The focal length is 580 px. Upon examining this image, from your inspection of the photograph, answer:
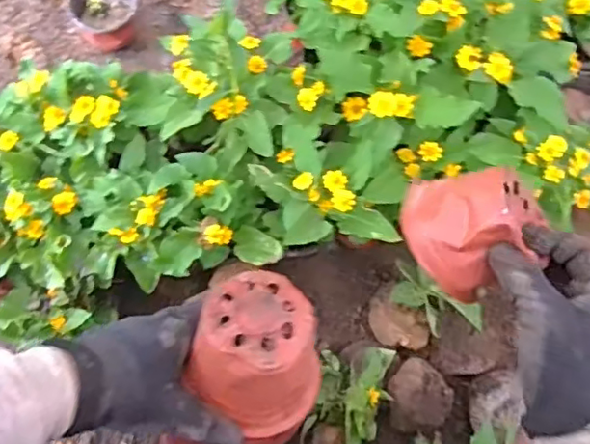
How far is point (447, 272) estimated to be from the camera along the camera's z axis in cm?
44.6

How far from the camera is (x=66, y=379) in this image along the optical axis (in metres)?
0.328

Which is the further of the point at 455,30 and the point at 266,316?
the point at 455,30

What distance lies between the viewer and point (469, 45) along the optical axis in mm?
627

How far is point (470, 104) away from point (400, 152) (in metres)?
0.092

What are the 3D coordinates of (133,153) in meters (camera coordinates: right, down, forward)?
(-0.183, -0.077, 0.631)

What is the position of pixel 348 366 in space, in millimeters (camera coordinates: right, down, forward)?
(53, 153, 670)

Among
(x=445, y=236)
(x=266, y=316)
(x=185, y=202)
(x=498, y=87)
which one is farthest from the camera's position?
(x=498, y=87)

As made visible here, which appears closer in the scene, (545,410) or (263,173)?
(545,410)

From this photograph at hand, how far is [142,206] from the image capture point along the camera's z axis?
22.81 inches

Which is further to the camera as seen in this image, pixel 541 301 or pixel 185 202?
pixel 185 202

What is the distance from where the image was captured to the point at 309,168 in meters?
0.597

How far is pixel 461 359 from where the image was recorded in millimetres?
701

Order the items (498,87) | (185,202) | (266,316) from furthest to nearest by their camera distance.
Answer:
1. (498,87)
2. (185,202)
3. (266,316)

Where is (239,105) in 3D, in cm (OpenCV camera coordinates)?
(-6.1, -12.6, 61.6)

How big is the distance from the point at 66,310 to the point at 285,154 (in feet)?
0.932

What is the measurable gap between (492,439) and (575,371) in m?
0.255

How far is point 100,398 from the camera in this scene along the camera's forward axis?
0.341 metres

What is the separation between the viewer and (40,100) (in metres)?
0.612

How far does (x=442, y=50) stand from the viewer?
2.071ft

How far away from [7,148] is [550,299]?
53.8 cm

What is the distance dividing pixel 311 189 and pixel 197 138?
18.9cm

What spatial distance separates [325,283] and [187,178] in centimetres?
25.0
